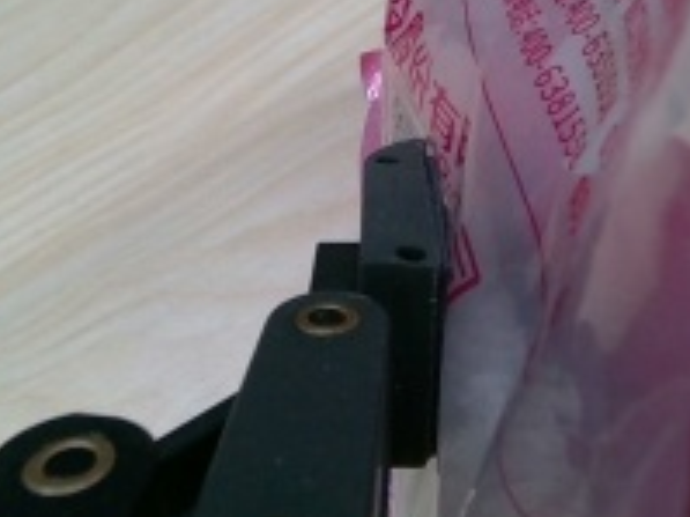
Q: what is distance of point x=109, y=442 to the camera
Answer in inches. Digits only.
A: 2.6
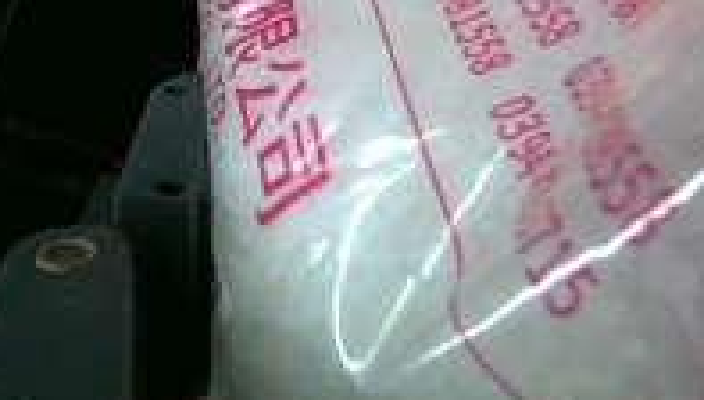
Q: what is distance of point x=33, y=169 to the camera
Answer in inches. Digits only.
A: 70.9
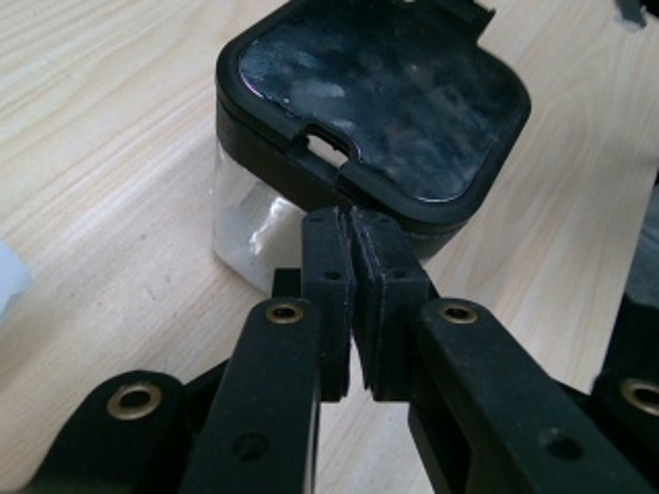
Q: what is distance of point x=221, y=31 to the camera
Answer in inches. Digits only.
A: 9.6
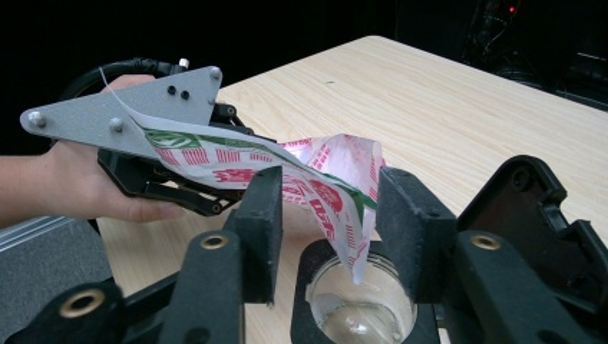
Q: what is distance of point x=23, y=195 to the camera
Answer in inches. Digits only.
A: 8.8
